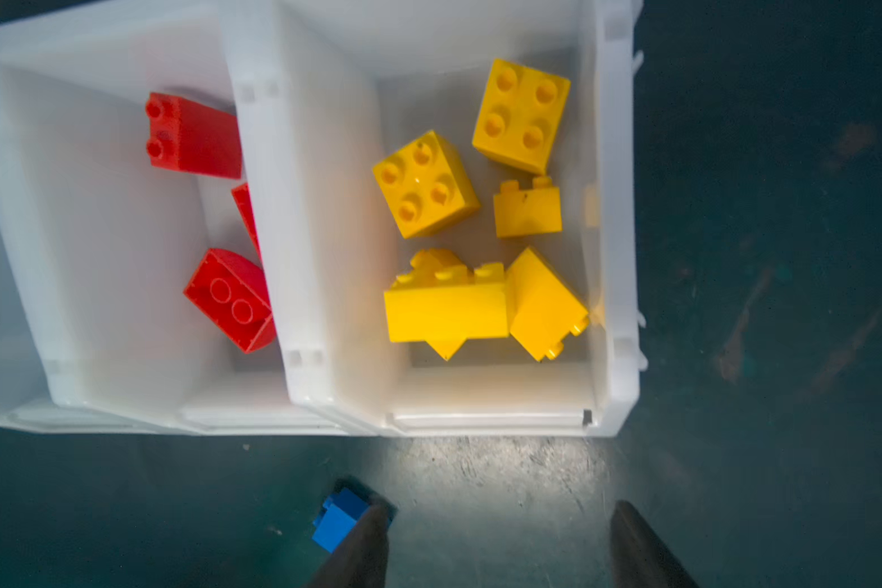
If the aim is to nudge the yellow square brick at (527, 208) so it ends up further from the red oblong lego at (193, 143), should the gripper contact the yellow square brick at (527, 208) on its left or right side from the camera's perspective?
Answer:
left
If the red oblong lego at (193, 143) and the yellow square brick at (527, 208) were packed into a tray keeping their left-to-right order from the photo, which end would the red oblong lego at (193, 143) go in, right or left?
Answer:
left
